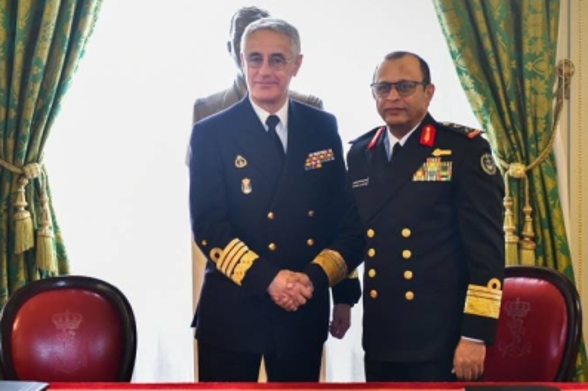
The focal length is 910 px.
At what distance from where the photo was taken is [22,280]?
3.67 meters

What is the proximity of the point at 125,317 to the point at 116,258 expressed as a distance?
155 centimetres

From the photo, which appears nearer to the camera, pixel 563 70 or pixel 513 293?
pixel 513 293

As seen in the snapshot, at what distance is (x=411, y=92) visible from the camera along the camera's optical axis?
2194 mm

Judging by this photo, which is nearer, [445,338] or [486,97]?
[445,338]

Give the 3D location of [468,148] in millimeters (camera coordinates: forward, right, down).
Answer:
(2219, 427, -114)

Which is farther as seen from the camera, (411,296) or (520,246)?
(520,246)

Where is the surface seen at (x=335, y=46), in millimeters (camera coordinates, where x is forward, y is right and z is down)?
(3698, 168, -603)

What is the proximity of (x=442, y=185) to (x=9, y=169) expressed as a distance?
2074mm

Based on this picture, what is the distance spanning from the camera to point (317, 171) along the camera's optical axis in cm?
251

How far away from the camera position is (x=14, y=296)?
231 centimetres

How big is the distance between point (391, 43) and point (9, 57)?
1544 mm

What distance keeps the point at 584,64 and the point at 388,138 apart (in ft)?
5.59

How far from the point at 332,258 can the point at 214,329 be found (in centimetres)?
39

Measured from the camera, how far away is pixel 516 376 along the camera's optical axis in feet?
7.36

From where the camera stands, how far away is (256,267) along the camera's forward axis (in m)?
2.33

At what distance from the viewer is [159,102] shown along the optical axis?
12.2ft

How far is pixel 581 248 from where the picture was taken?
3.72 metres

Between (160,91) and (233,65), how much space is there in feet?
1.04

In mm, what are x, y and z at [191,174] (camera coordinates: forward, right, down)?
(2503, -279, -59)

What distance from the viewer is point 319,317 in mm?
2506
